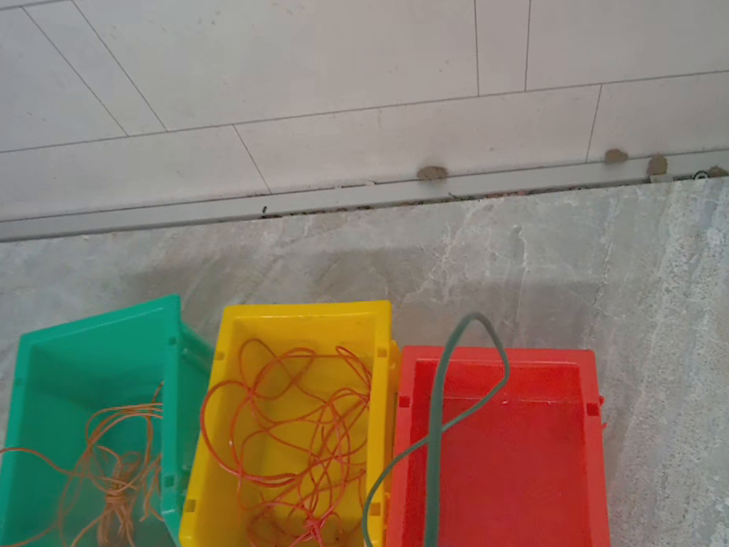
Q1. For this image, determine the depth of the spot at (318, 508). Give it in mm. Reply in plain English.
A1. 389 mm, roughly.

Q2. Of the spot at (431, 537) and the spot at (345, 53), which lies nearer to the camera? Reply in plain English.
A2. Closer: the spot at (431, 537)

Q3. the camera and the spot at (18, 332) less than 900 mm apart? (Y/N)
A3. Y

Q4. Which is nearer to the camera, would you say: the spot at (482, 159) or the spot at (295, 500)? Reply in plain English.
A4. The spot at (295, 500) is closer to the camera.

Q5. From the spot at (431, 537), how far is the spot at (345, 53), in mm? Reply in plain English.
A5. Estimated: 361 mm.

